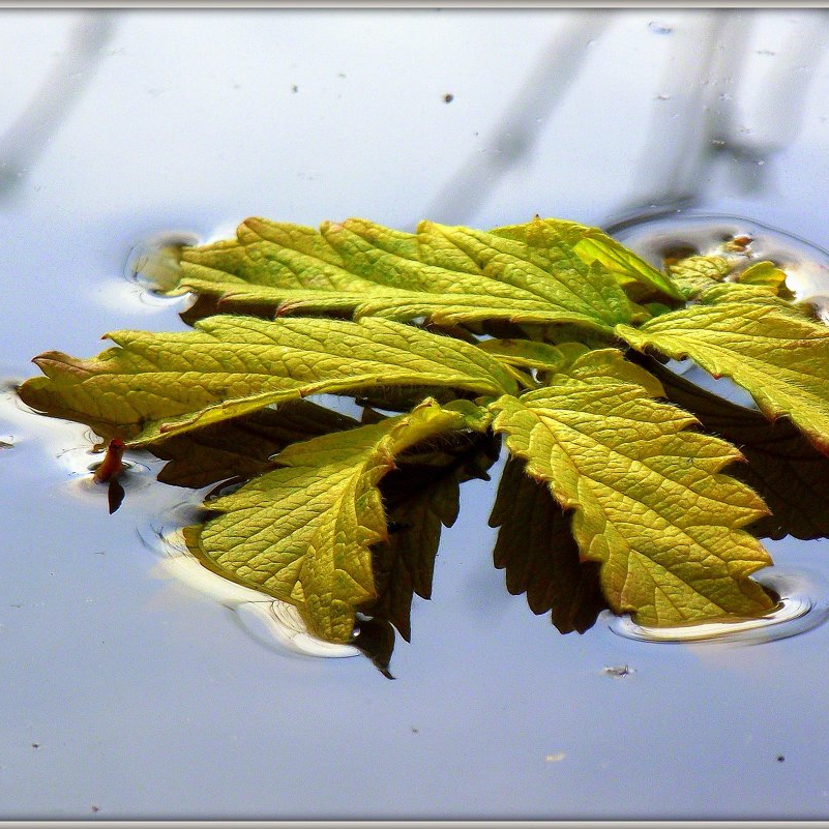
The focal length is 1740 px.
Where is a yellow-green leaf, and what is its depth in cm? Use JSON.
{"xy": [248, 371], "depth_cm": 17.2}
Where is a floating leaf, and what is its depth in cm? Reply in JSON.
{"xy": [512, 384], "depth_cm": 17.5}
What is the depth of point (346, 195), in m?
0.219
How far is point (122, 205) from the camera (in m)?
0.220
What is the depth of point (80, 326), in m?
0.195
